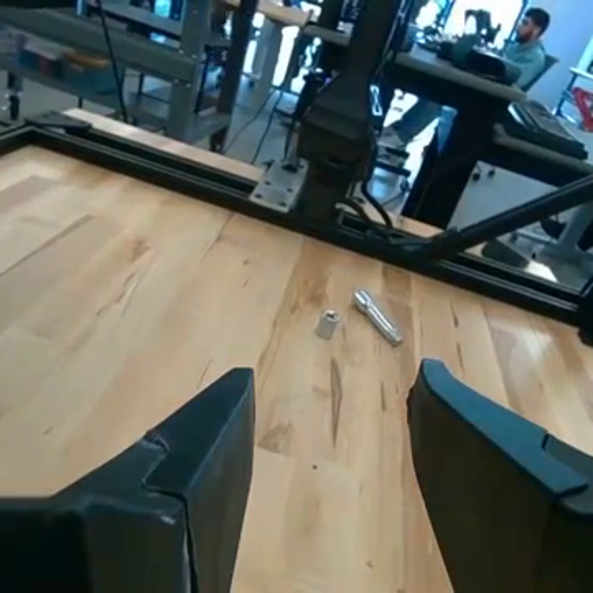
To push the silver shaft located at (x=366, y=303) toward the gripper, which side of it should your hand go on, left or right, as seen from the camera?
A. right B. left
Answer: A
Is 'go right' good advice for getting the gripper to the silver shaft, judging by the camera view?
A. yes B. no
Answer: A
